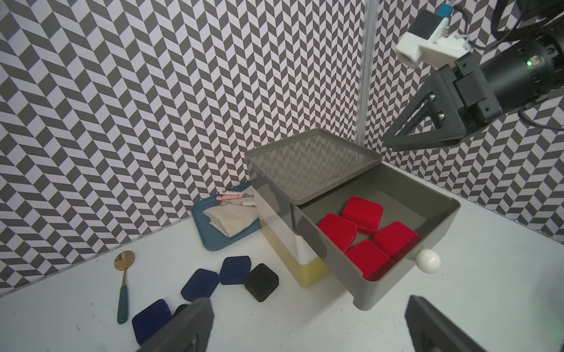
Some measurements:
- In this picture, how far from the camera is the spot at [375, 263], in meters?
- It's 0.246 m away.
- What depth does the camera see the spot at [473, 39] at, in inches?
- Estimated at 18.9 in.
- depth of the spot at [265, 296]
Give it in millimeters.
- 392 mm.
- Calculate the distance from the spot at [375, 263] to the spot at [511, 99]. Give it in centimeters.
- About 21.7 cm apart.
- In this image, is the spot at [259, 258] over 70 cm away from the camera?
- no
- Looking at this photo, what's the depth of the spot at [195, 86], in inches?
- About 20.7 in from the camera.
